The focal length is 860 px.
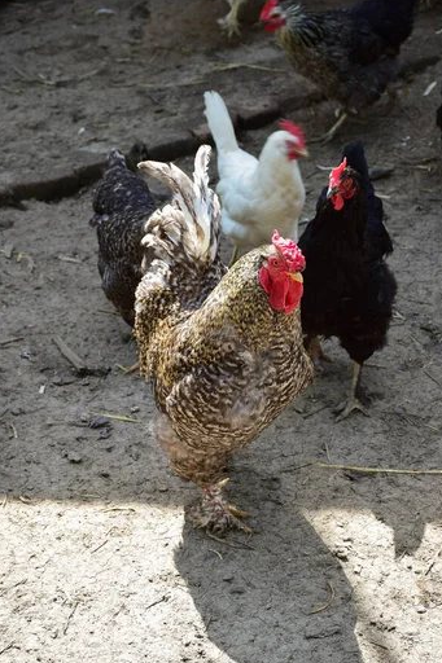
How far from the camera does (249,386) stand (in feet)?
10.8

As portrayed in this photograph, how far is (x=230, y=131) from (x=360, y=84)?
156 centimetres

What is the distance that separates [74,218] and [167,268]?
2545 millimetres

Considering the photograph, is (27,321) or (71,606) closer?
(71,606)

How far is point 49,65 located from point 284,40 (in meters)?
2.30

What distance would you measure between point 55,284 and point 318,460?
2218 millimetres

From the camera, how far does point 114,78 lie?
7652 mm

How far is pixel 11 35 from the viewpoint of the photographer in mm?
8282

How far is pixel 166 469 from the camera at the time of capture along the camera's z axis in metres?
4.17

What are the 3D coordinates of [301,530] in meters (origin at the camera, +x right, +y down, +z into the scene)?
(0.36, 0.89, 3.83)

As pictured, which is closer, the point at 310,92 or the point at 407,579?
the point at 407,579

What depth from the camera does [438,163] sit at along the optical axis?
6.67m

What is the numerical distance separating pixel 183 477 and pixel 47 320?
1877mm

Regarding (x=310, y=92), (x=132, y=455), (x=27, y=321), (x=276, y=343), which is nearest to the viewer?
(x=276, y=343)

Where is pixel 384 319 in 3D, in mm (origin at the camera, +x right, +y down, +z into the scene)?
(825, -62, 4337)

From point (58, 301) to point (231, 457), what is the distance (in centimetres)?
179

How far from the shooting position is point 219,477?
3821mm

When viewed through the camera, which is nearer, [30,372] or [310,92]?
[30,372]

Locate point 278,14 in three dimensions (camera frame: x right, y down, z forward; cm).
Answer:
(44, -245, 667)

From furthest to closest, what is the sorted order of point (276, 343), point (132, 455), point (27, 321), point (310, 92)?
point (310, 92) → point (27, 321) → point (132, 455) → point (276, 343)

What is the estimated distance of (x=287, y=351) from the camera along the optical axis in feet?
10.9

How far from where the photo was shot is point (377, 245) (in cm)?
431

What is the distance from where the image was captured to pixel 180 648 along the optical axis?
332cm
